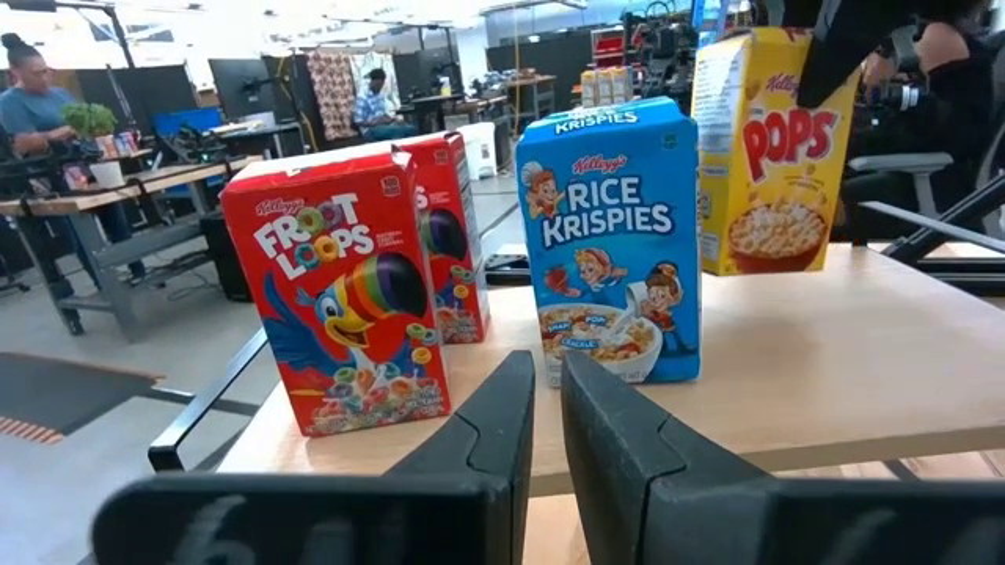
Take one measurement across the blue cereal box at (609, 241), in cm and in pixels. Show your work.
Actual size ≈ 7.2 cm
Endpoints: (528, 244), (696, 239)
Size in pixels = √((696 - 528)² + (244 - 239)²) = 168 px
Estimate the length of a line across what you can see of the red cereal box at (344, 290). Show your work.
Actual size ≈ 7.3 cm
Endpoints: (256, 304), (428, 277)
Size in pixels = √((428 - 256)² + (304 - 277)²) = 174 px
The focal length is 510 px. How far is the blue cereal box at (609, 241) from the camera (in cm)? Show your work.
Distance from the camera = focal length · actual size / size in pixels = 510 · 7.2 / 168 = 21.9 cm
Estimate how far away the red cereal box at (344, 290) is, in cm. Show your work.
Distance from the camera = focal length · actual size / size in pixels = 510 · 7.3 / 174 = 21.4 cm
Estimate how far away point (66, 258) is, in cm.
315.4
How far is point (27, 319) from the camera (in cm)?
328.0
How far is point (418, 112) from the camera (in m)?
4.455
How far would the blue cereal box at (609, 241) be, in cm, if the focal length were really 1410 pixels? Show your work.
Distance from the camera = focal length · actual size / size in pixels = 1410 · 7.2 / 168 = 60.4 cm
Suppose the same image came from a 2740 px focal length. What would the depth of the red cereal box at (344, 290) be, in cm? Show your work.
Distance from the camera = focal length · actual size / size in pixels = 2740 · 7.3 / 174 = 115.0 cm
